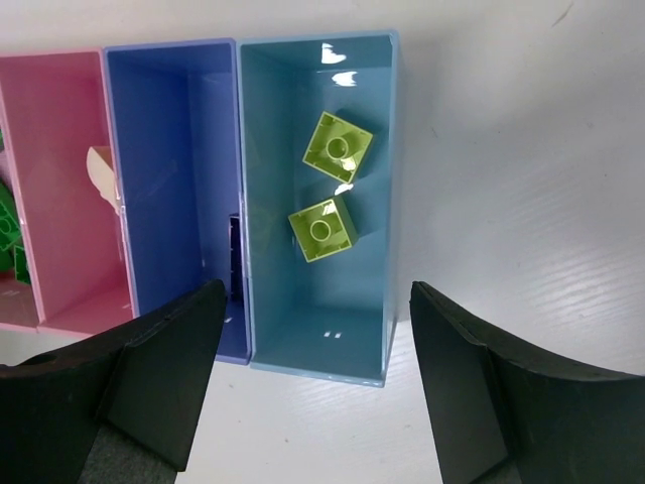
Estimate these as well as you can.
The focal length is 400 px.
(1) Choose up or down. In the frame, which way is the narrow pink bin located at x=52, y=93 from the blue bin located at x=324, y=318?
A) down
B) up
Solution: B
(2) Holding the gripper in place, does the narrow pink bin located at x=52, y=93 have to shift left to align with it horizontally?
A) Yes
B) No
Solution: B
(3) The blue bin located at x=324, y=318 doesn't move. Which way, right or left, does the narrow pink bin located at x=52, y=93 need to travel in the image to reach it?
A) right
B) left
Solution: A
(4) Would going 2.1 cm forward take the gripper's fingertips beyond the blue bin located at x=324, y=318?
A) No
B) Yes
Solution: A
